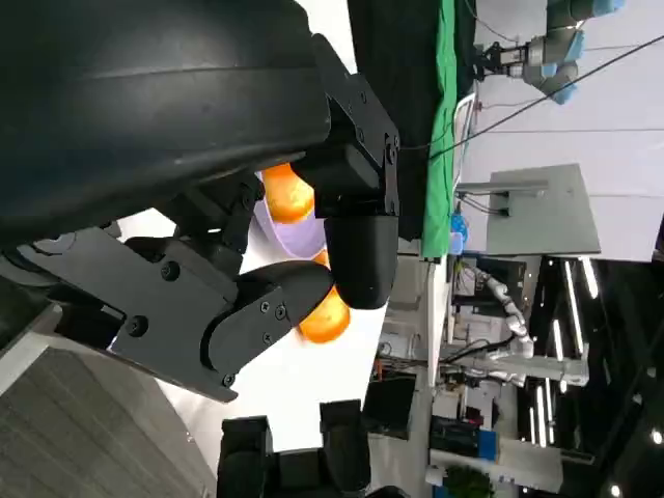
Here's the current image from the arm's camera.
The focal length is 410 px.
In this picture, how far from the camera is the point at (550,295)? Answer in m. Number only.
5.407
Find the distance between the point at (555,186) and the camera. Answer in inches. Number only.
60.4
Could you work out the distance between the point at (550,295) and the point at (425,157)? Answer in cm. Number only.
523.9
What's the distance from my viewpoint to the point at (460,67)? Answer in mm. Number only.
1117
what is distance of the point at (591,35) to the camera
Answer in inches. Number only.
67.8
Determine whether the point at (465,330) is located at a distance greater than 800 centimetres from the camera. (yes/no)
no
